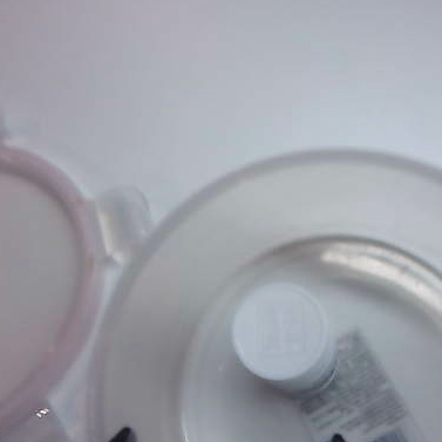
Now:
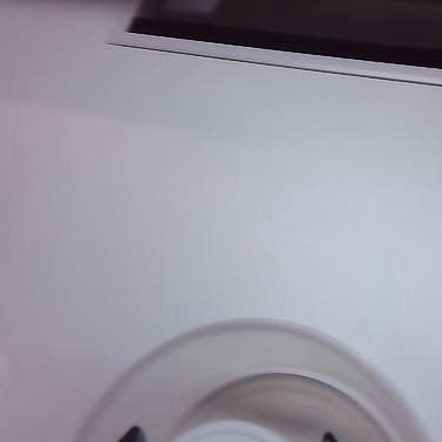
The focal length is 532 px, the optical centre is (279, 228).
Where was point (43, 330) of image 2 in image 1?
[213, 188]
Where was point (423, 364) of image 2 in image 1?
out of view
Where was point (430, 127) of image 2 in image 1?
out of view
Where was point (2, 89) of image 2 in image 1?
out of view
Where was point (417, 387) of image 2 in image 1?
out of view
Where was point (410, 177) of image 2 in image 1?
out of view
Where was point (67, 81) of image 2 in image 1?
out of view
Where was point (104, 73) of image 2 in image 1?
out of view
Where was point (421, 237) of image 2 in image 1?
out of view
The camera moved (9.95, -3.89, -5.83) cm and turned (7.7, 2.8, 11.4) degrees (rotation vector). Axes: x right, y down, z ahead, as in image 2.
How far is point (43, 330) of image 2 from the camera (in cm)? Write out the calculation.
Match in image 1: (213, 188)
Lens distortion: small
With the camera's turn undone = (213, 188) rotated by (-7.7, -2.8, -11.4) degrees = (187, 276)
Disparity in x = 187 - 43 = 144 px
Pixels from centre = 187 - 279 = -92 px
Depth = (focal length * move right - pixels from centre * move ahead) / disparity = (532 * 9.95 - (-92) * (-5.83)) / 144 = (5293.4 - 536.36) / 144 = 4757.04 / 144 = 33.0 cm
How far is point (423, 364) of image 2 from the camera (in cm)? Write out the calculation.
Match in image 1: out of view, so can't triangulate
Depth ≈ 27.9 cm
